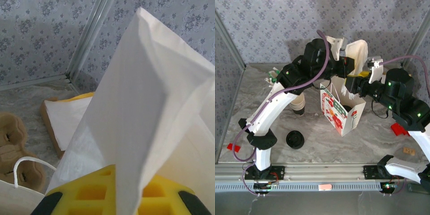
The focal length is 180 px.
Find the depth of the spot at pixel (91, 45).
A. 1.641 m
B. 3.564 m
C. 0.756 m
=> C. 0.756 m
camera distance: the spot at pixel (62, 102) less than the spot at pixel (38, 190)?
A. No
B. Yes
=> A. No
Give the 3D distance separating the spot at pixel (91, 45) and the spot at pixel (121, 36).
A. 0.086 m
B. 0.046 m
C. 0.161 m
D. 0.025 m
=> C. 0.161 m
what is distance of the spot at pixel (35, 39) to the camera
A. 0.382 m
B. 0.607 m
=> B. 0.607 m
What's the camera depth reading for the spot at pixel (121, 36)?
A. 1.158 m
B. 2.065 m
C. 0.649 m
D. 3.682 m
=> C. 0.649 m
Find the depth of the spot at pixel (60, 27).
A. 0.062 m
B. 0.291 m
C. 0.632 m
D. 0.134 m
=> C. 0.632 m
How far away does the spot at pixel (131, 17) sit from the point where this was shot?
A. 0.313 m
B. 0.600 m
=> B. 0.600 m
